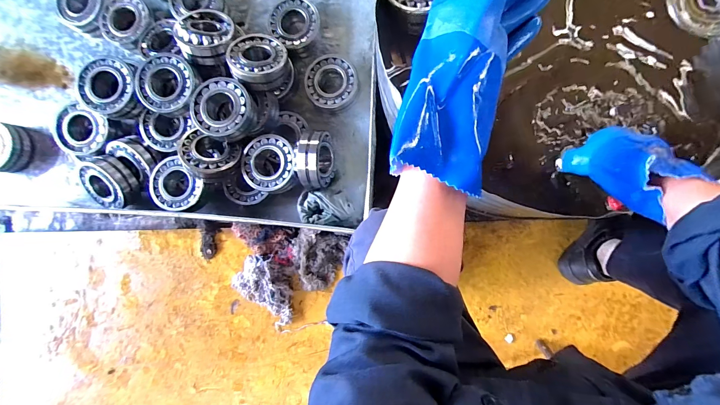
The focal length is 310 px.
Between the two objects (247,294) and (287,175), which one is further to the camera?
(247,294)

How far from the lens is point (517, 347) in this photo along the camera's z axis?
0.776m

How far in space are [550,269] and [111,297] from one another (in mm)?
1240

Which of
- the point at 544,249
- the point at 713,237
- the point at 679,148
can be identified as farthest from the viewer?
the point at 544,249

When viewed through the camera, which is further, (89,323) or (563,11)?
(89,323)

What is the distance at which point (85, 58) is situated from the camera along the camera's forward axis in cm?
65.7

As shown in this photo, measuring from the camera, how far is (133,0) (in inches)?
24.94

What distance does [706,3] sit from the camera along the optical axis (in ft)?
1.532

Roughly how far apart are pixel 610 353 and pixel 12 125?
141.8cm

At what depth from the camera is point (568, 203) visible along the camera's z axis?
1.575ft

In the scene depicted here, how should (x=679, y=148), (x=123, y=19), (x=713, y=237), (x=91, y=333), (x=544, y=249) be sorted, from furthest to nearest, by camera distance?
(x=91, y=333), (x=544, y=249), (x=123, y=19), (x=679, y=148), (x=713, y=237)

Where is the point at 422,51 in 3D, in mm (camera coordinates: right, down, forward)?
(50, -121, 248)

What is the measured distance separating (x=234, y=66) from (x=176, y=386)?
0.893 meters

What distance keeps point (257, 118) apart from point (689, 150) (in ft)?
2.333

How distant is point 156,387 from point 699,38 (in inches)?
56.93

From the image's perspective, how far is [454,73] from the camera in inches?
9.09

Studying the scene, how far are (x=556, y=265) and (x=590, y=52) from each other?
0.509 metres

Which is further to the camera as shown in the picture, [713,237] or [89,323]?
[89,323]

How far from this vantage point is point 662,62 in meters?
0.462

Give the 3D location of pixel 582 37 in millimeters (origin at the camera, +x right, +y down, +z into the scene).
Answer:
(339, -252, 472)

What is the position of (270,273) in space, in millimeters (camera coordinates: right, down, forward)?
(-223, 179, 776)

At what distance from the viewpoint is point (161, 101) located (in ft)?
1.882

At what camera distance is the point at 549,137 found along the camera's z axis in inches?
18.76
